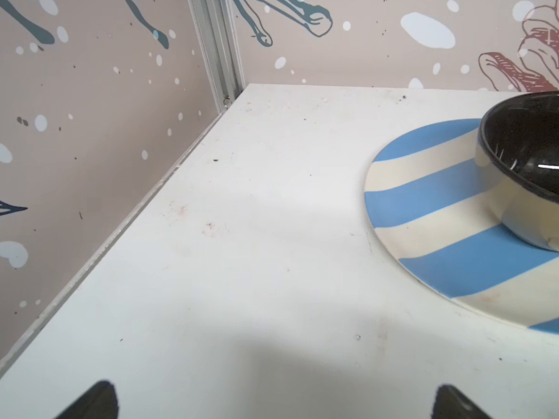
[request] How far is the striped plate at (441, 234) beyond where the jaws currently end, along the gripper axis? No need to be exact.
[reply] Around 13 cm.
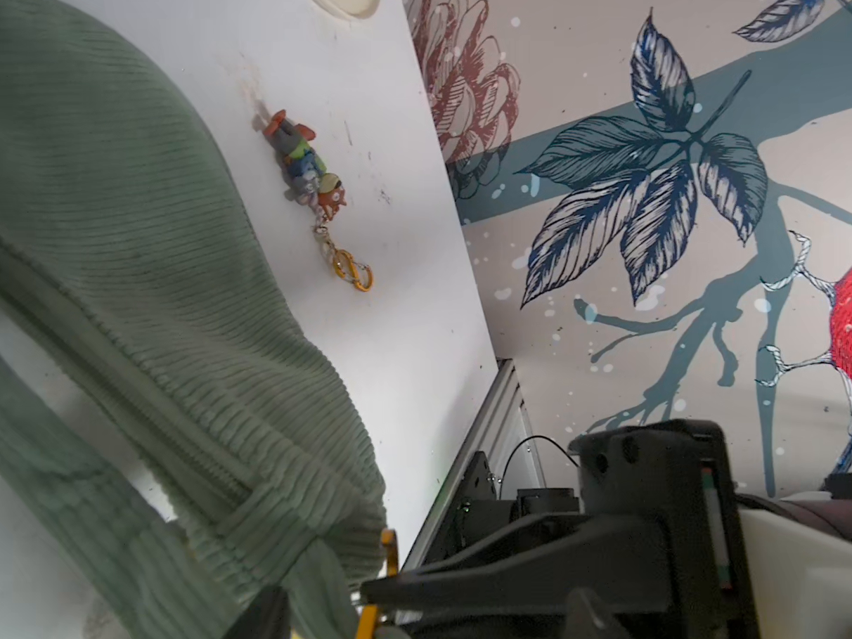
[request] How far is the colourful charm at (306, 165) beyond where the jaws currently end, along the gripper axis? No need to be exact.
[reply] Around 30 cm.
